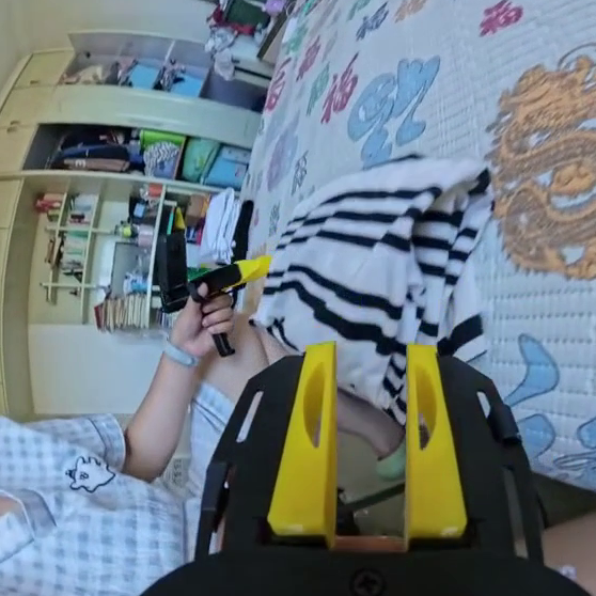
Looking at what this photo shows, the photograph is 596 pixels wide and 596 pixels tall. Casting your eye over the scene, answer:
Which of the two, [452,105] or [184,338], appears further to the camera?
[184,338]

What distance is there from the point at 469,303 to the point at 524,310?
4.1 cm

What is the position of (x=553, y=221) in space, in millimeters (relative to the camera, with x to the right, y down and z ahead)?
(152, -56, 139)

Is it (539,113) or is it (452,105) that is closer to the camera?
(539,113)

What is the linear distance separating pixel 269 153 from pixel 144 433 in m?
0.76

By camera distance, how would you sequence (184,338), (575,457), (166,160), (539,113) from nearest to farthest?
(575,457) → (539,113) → (184,338) → (166,160)

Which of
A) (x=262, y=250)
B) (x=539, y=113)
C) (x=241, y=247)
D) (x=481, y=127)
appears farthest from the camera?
(x=241, y=247)

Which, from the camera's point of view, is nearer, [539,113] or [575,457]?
[575,457]

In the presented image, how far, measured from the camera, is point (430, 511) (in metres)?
0.05

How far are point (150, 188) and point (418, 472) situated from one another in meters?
3.06

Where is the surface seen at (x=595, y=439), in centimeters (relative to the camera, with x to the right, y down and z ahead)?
(15.8, 7.1, 9.4)

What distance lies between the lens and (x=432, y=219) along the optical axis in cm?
20.3

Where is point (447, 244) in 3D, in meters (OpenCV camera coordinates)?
(0.103, -0.042, 0.195)

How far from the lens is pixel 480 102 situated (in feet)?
0.66

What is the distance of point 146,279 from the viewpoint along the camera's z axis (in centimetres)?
266.4

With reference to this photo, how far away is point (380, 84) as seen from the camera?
1.146 ft

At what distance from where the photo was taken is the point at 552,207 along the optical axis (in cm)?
14.0

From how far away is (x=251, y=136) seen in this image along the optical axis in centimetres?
282.5

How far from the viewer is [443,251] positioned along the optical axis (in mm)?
195

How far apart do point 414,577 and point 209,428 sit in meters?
0.54

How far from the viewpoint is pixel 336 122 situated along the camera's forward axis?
45.4cm

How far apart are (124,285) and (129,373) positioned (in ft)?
2.82

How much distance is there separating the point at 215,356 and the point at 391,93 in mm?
524
